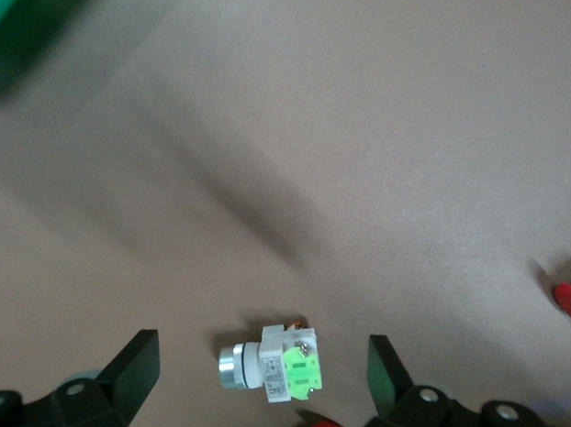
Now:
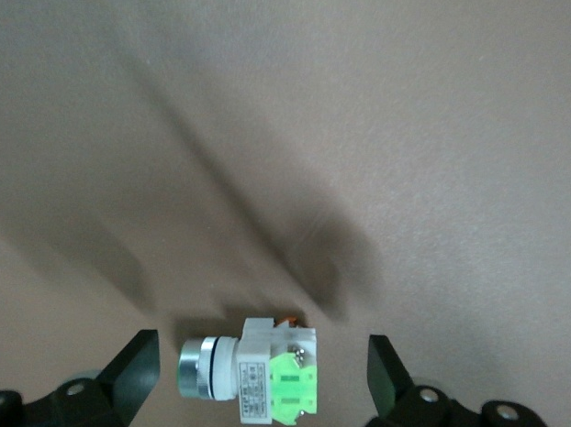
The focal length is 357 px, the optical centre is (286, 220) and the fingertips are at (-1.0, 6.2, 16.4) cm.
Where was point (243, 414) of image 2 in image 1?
[270, 396]
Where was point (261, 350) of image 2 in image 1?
[276, 348]
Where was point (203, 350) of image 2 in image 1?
[235, 353]
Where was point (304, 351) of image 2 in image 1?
[307, 345]
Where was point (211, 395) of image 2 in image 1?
[245, 385]
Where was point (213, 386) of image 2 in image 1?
[246, 378]
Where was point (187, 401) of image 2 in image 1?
[229, 392]
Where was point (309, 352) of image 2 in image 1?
[311, 345]
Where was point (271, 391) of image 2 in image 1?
[287, 376]
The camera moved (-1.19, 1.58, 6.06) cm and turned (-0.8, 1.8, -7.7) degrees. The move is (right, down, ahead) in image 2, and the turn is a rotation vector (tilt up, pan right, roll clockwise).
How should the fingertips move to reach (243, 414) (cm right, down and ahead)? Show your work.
Match in image 1: (270, 396)
Lens distortion: small
Corrected for the turn = (270, 396) rotated by (0.8, -1.8, 7.7) degrees = (236, 386)
Shift in y = 386 - 414 = -28 px
Pixels from centre = 386 - 220 = 166 px
Depth = (focal length * move down - pixels from centre * move ahead) / shift = (357 * 1.58 - 166 * 6.06) / (-28) = (564.06 - 1005.96) / (-28) = -441.9 / (-28) = 15.8 cm
Right of the camera ≈ -1.9 cm
Down from the camera ≈ 8.7 cm
From the fingertips = (right, down, depth) - fingertips = (-1.9, 8.7, 15.8) - (-1.0, 6.2, 16.4) = (-0.9, 2.5, -0.6) cm
Between the fingers? no
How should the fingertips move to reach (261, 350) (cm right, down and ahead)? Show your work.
Match in image 1: (276, 348)
Lens distortion: small
Corrected for the turn = (276, 348) rotated by (0.8, -1.8, 7.7) degrees = (248, 339)
Shift in x = 248 - 261 = -13 px
Pixels from centre = 248 - 286 = -38 px
Depth = (focal length * move right - pixels from centre * move ahead) / shift = (357 * (-1.19) - (-38) * 6.06) / (-13) = (-424.83 - (-230.28)) / (-13) = -194.55 / (-13) = 15.0 cm
Right of the camera = (x - centre x) * depth / focal length = (261 - 286) * 15.0 / 357 = -1.1 cm
Down from the camera = (y - centre y) * depth / focal length = (350 - 220) * 15.0 / 357 = 5.5 cm
From the fingertips = (right, down, depth) - fingertips = (-1.1, 5.5, 15.0) - (-1.0, 6.2, 16.4) = (-0.1, -0.7, -1.4) cm
Between the fingers? yes
